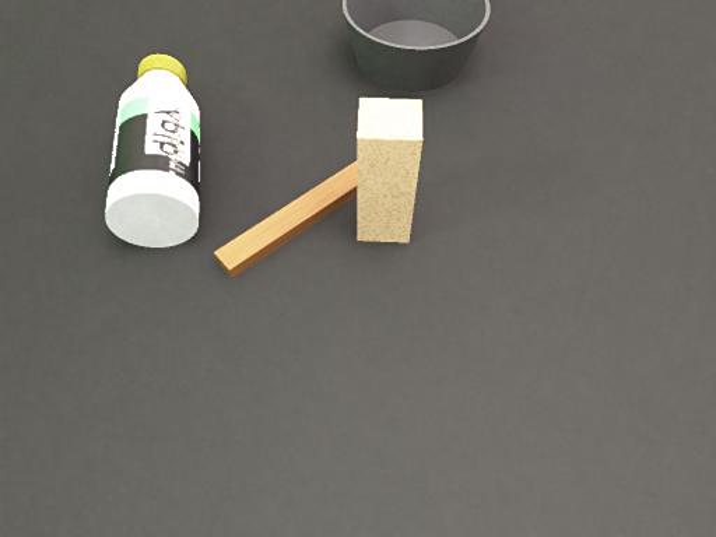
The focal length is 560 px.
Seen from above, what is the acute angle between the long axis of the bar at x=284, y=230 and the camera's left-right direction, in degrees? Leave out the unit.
41
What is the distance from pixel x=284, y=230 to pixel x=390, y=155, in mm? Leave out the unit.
84
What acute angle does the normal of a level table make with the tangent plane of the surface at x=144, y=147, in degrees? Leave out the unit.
88
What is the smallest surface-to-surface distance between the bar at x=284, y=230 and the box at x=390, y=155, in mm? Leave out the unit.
7
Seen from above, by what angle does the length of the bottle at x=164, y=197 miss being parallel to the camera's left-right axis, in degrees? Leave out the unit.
82
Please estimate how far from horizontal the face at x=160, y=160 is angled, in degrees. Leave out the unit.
22
